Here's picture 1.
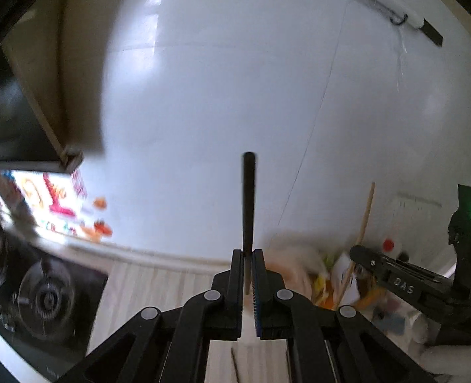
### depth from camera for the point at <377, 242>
40.9 cm

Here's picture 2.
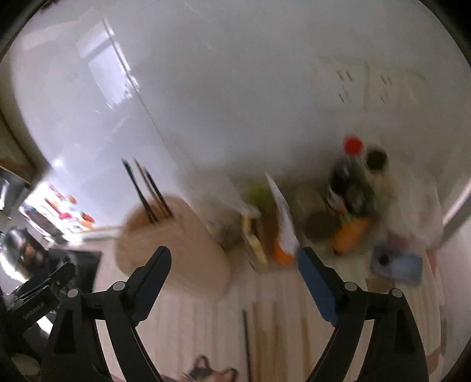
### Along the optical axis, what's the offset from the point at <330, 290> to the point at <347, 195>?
20.7 cm

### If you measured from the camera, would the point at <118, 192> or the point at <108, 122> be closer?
the point at <108, 122>

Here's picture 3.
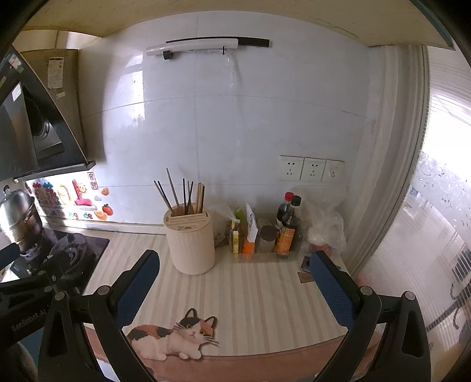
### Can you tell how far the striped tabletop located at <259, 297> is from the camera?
48.5 cm

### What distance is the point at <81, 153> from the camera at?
40.6 cm

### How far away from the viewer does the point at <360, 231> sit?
57.0 cm

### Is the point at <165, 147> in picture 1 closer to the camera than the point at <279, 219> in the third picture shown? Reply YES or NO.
YES

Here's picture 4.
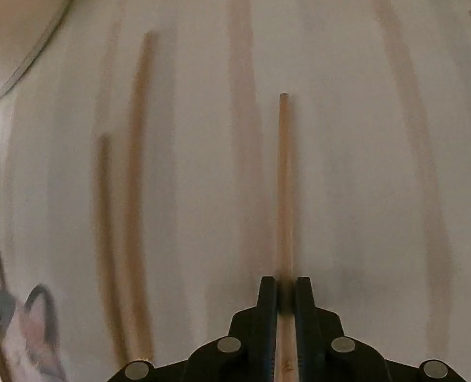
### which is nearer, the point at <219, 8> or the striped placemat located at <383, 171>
the striped placemat located at <383, 171>

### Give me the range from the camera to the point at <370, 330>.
11.7 cm

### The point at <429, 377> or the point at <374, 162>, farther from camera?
the point at <374, 162>

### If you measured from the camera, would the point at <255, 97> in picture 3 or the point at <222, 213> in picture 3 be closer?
the point at <255, 97> in picture 3

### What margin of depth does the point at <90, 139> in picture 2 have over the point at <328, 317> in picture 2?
23.2 cm

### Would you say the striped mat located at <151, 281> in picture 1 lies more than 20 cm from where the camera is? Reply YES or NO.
YES

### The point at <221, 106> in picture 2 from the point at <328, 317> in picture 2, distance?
30.1 cm

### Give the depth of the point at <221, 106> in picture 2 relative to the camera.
27.1 cm

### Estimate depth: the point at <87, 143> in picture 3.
47.1 cm

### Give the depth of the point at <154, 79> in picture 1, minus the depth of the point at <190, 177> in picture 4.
8.9 cm

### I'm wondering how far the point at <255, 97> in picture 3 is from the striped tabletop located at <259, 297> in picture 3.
57.7 cm

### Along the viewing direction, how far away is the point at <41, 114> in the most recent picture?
19.3 cm

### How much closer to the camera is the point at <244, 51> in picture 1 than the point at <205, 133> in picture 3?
28.8 cm

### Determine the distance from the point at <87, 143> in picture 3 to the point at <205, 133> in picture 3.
44.7 cm

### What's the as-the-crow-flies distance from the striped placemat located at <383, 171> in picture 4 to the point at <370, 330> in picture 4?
7.5 cm

